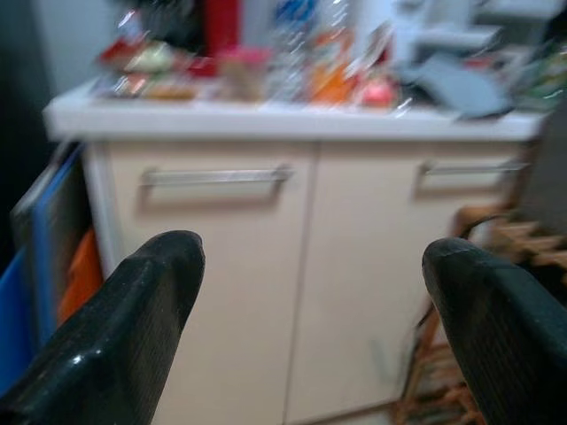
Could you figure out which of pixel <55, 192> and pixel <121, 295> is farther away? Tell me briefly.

That would be pixel <55, 192>.

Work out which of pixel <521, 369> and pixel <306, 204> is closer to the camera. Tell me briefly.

Pixel <521, 369> is nearer.

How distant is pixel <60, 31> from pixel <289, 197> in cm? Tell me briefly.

Roughly 75.7 cm.

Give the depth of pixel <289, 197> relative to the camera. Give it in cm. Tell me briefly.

It's roughly 58.6 cm from the lens.

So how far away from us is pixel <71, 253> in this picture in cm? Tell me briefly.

Roughly 48.4 cm.

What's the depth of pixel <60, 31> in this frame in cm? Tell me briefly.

Roughly 87.9 cm.

